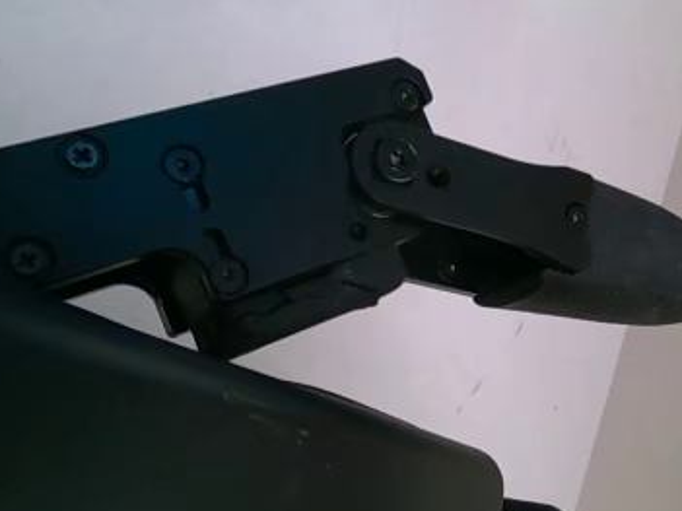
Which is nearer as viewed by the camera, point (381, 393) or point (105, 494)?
point (105, 494)

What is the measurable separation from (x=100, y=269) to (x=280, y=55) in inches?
7.90

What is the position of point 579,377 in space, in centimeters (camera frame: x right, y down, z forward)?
(17.7, 9.1, 54.8)

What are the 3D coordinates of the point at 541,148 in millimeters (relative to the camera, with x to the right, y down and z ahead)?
(117, -63, 437)

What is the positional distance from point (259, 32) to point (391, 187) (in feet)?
0.601

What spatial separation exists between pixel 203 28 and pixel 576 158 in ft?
1.027

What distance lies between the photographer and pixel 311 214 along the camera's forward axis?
84 mm

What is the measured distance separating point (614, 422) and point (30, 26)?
0.545 m

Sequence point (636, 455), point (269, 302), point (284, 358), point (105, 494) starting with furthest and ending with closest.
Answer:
point (636, 455), point (284, 358), point (269, 302), point (105, 494)

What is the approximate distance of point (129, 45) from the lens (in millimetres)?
217

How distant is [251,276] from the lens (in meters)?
0.080

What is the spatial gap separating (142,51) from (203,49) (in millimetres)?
22

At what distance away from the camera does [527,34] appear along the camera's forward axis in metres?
0.402

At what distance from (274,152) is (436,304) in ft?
0.965

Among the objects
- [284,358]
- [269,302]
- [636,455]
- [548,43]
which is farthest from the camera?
[636,455]

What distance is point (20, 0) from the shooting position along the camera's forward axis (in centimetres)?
19.2

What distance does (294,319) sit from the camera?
8.4 centimetres

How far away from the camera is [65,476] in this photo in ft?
0.192

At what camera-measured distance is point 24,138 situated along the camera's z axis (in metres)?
0.198

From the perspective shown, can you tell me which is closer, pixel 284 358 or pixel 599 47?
pixel 284 358

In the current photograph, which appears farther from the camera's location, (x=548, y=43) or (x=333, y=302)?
(x=548, y=43)

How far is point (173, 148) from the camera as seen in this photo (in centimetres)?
7.8

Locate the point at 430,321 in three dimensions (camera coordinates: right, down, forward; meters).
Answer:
(0.044, 0.032, 0.368)
